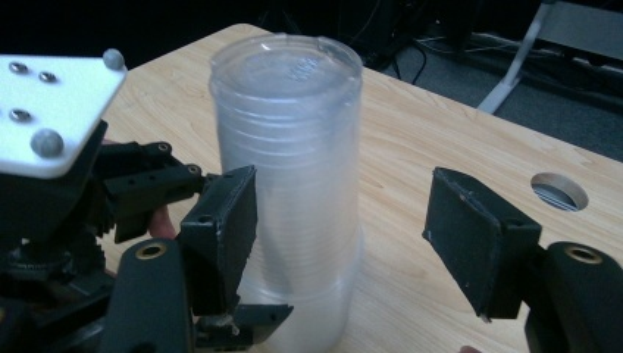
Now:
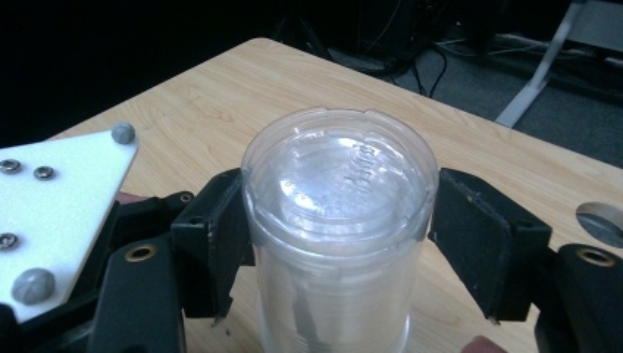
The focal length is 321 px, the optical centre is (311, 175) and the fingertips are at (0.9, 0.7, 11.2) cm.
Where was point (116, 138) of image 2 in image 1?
[108, 64]
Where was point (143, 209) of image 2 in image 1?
[123, 150]
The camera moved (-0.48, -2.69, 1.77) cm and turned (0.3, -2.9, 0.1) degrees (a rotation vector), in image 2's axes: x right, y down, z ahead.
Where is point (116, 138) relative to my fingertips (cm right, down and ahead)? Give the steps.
In image 1: (108, 64)
Lens distortion: small
Without the rotation = (108, 64) rotated by (-0.3, 2.9, -0.1) degrees = (130, 69)
Disparity in y = 69 - 138 = -69 px
Pixels from centre = 69 - 175 = -106 px
Depth = (focal length * move down - pixels from centre * move ahead) / disparity = (321 * (-2.69) - (-106) * 1.77) / (-69) = (-863.49 - (-187.62)) / (-69) = -675.87 / (-69) = 9.8 cm
Right of the camera = (x - centre x) * depth / focal length = (116 - 311) * 9.8 / 321 = -6.0 cm
Down from the camera = (y - centre y) * depth / focal length = (138 - 175) * 9.8 / 321 = -1.1 cm
From the fingertips = (right, down, depth) - fingertips = (-6.0, -1.1, 9.8) - (0.9, 0.7, 11.2) = (-6.9, -1.8, -1.4) cm
Between the fingers? no
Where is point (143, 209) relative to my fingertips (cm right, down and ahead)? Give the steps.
In image 1: (123, 150)
Lens distortion: small
Without the rotation = (123, 150) rotated by (-0.3, 2.9, -0.1) degrees = (144, 153)
Disparity in y = 153 - 209 = -56 px
Pixels from centre = 153 - 175 = -22 px
Depth = (focal length * move down - pixels from centre * move ahead) / disparity = (321 * (-2.69) - (-22) * 1.77) / (-56) = (-863.49 - (-38.94)) / (-56) = -824.55 / (-56) = 14.7 cm
Right of the camera = (x - centre x) * depth / focal length = (143 - 311) * 14.7 / 321 = -7.7 cm
Down from the camera = (y - centre y) * depth / focal length = (209 - 175) * 14.7 / 321 = 1.6 cm
From the fingertips = (right, down, depth) - fingertips = (-7.7, 1.6, 14.7) - (0.9, 0.7, 11.2) = (-8.6, 0.9, 3.5) cm
Between the fingers? no
